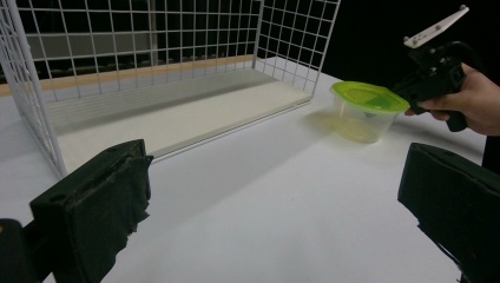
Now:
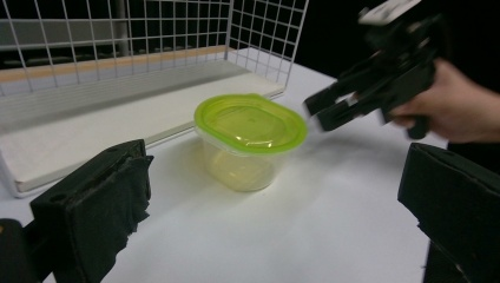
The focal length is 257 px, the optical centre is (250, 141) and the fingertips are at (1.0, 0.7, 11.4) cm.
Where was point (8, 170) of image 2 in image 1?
[64, 167]
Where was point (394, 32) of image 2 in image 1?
[423, 52]
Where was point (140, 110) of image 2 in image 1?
[175, 116]
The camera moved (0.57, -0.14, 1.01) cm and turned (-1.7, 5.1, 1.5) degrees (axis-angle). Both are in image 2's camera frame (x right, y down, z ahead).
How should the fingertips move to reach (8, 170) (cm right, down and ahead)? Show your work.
Same point in image 1: (64, 167)
Lens distortion: small
Without the rotation = (64, 167) rotated by (1.7, -5.1, -1.5) degrees = (28, 166)
Parallax in x = 28 - 8 = 20 px
Pixels from centre = 28 - 250 = -222 px
Depth = (focal length * move right - pixels from centre * move ahead) / parallax = (257 * 0.57 - (-222) * 1.01) / 20 = (146.49 - (-224.22)) / 20 = 370.71 / 20 = 18.5 cm
Right of the camera ~ -17.6 cm
Down from the camera ~ 2.1 cm
Offset = (right, down, depth) - fingertips = (-17.6, 2.1, 18.5) - (1.0, 0.7, 11.4) = (-18.6, 1.4, 7.1) cm
Would the fingertips close on that exact spot? no
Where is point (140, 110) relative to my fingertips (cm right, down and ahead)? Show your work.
Same point in image 1: (175, 116)
Lens distortion: small
Without the rotation = (175, 116) rotated by (1.7, -5.1, -1.5) degrees = (148, 110)
Parallax in x = 148 - 140 = 8 px, too small to triangulate
Depth by eye ~ 31.4 cm
Right of the camera = (x - centre x) * depth / focal length = (140 - 250) * 31.4 / 257 = -13.4 cm
Down from the camera = (y - centre y) * depth / focal length = (110 - 141) * 31.4 / 257 = -3.8 cm
Offset = (right, down, depth) - fingertips = (-13.4, -3.8, 31.4) - (1.0, 0.7, 11.4) = (-14.4, -4.5, 20.0) cm
Would the fingertips close on that exact spot? no
